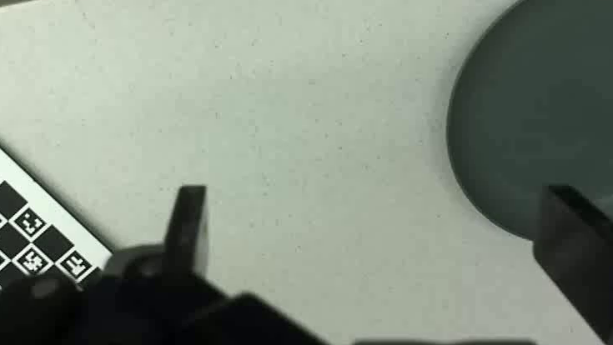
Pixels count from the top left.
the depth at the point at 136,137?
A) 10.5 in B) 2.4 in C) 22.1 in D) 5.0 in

C

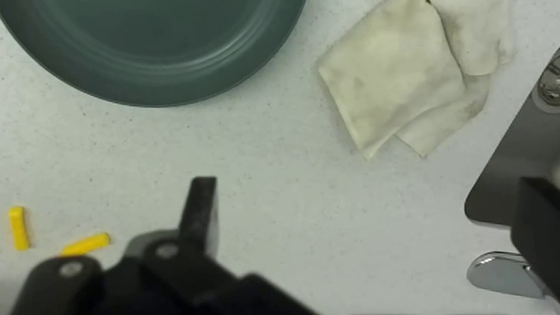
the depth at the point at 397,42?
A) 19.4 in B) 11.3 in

A

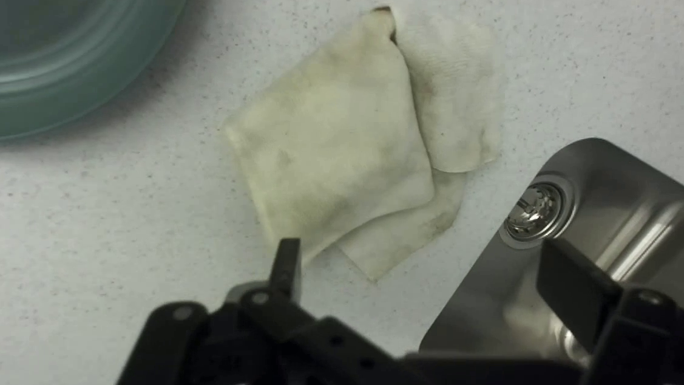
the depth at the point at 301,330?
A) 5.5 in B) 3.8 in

B

